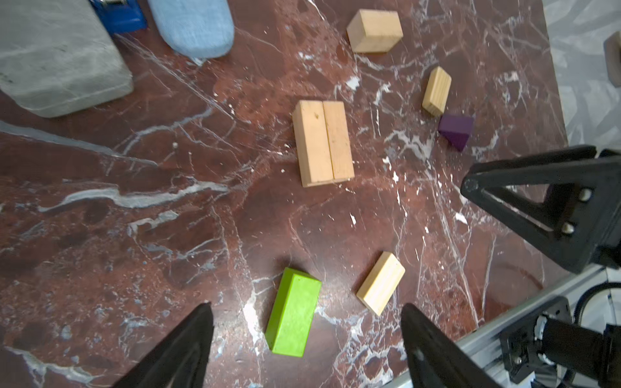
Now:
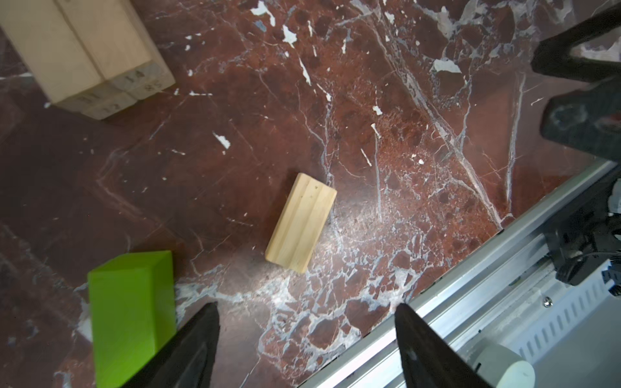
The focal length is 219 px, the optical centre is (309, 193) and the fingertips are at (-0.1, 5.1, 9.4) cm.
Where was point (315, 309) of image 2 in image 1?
[372, 346]
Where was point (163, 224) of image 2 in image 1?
[310, 256]
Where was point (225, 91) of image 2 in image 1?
[361, 193]
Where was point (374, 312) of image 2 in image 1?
[402, 361]
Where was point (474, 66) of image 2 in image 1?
[473, 222]
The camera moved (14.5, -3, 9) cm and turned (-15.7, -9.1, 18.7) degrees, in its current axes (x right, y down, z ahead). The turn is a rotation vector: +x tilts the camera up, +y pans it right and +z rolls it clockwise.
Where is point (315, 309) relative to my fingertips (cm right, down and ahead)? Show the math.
Match in image 1: (372, 346)
Lens distortion: small
Without the rotation = (372, 346) rotated by (15.7, 9.1, -18.7) degrees = (436, 247)
Shift in x = 436 - 315 = 121 px
Pixels from centre = 436 - 309 = 127 px
Depth = (focal length * move right - pixels from centre * move ahead) / shift = (219 * 14.5 - 127 * 9) / 121 = (3175.5 - 1143) / 121 = 2032.5 / 121 = 16.8 cm
Right of the camera: about 0.5 cm
Down from the camera: about 8.4 cm
From the fingertips = (right, down, depth) - fingertips = (0.5, 8.4, 16.8) - (-0.1, 5.1, 9.4) = (0.6, 3.3, 7.4) cm
Between the fingers? no
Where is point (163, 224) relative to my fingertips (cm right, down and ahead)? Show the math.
Match in image 1: (310, 256)
Lens distortion: small
Without the rotation = (310, 256) rotated by (15.7, 9.1, -18.7) degrees = (354, 187)
Shift in x = 354 - 163 = 191 px
Pixels from centre = 354 - 309 = 45 px
Depth = (focal length * move right - pixels from centre * move ahead) / shift = (219 * 14.5 - 45 * 9) / 191 = (3175.5 - 405) / 191 = 2770.5 / 191 = 14.5 cm
Right of the camera = (x - centre x) * depth / focal length = (163 - 309) * 14.5 / 219 = -9.7 cm
Down from the camera = (y - centre y) * depth / focal length = (224 - 193) * 14.5 / 219 = 2.1 cm
From the fingertips = (right, down, depth) - fingertips = (-9.7, 2.1, 14.5) - (-0.1, 5.1, 9.4) = (-9.6, -3.0, 5.1) cm
Between the fingers? no
